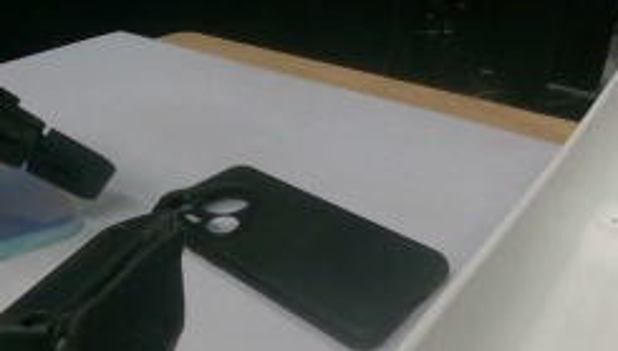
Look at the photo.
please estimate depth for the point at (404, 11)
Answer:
158 centimeters.
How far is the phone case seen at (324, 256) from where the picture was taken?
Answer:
28 centimeters.
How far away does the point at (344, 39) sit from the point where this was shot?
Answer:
162 centimeters.
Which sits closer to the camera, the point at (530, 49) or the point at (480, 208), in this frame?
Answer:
The point at (480, 208).
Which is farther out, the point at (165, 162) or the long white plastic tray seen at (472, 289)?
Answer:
The point at (165, 162).
